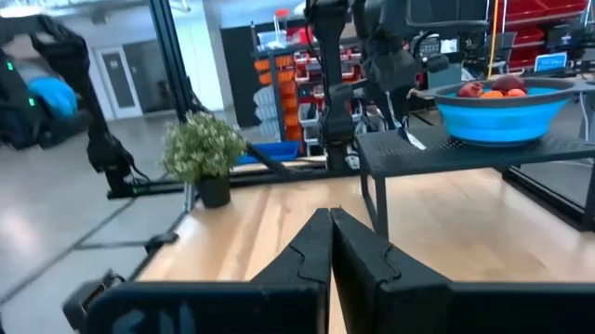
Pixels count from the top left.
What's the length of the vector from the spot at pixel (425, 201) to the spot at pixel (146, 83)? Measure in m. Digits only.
5.178
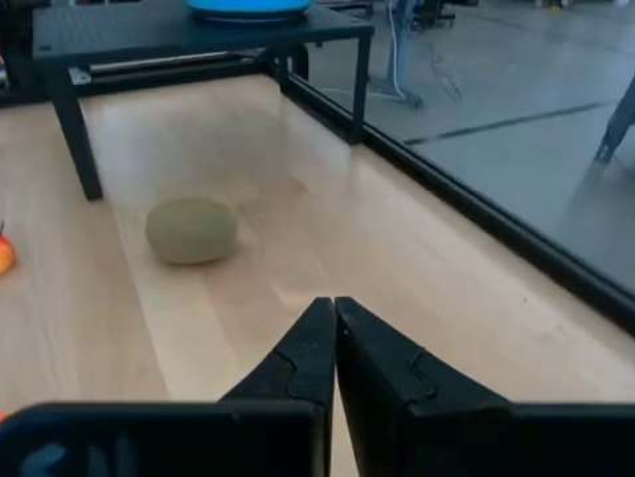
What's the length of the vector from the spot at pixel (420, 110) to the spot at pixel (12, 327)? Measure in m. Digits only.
3.028
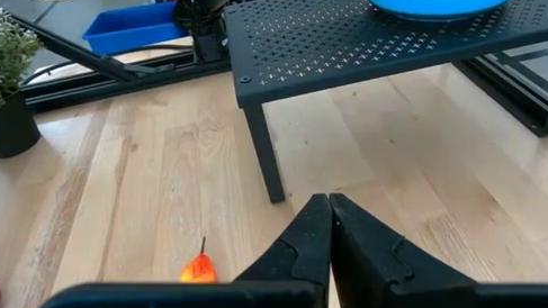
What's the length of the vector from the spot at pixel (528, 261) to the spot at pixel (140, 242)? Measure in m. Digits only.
0.351
